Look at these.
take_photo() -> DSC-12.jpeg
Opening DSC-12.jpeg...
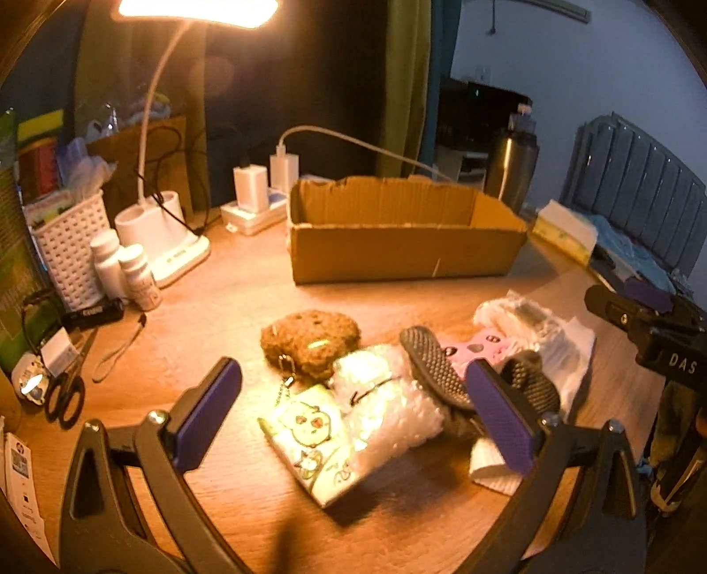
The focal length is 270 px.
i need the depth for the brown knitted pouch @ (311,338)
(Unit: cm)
17.7
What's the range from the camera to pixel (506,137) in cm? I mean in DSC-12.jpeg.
33.1
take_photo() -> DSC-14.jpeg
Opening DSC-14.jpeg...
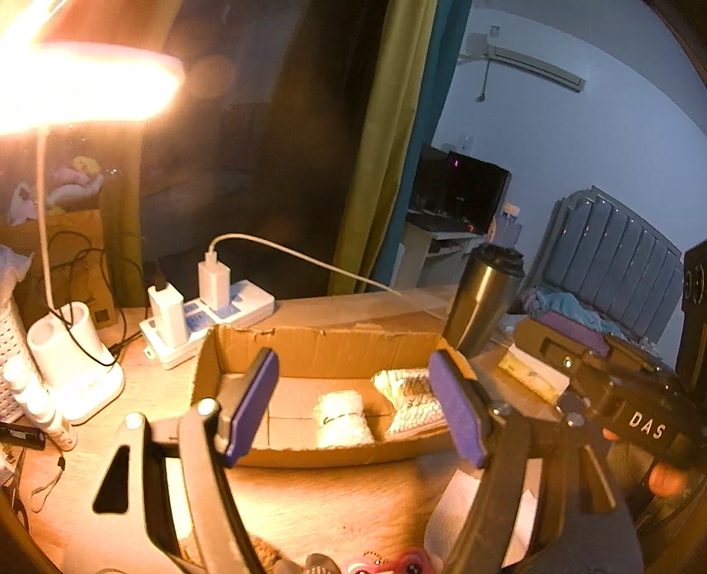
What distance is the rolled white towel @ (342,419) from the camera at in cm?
21.7
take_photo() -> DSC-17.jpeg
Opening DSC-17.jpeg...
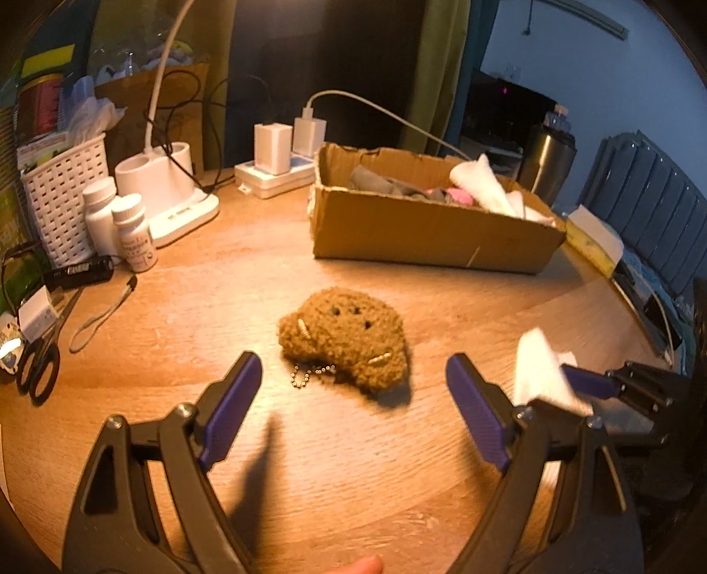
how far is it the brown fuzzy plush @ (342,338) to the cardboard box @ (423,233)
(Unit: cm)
11.7
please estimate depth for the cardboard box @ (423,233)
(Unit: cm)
21.0
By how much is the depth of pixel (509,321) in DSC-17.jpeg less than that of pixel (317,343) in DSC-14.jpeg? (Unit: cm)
6.7
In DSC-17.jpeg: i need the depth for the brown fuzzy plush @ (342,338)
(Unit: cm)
14.1
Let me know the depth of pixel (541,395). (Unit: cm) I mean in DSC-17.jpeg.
12.8
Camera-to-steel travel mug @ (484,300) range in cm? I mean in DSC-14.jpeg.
33.8
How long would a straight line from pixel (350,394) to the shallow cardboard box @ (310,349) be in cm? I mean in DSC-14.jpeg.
6.6
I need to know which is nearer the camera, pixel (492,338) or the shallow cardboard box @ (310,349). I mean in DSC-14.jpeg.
shallow cardboard box @ (310,349)
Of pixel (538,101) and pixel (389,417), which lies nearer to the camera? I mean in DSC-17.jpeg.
pixel (389,417)
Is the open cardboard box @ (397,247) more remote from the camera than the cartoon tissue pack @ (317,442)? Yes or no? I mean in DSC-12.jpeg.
Yes
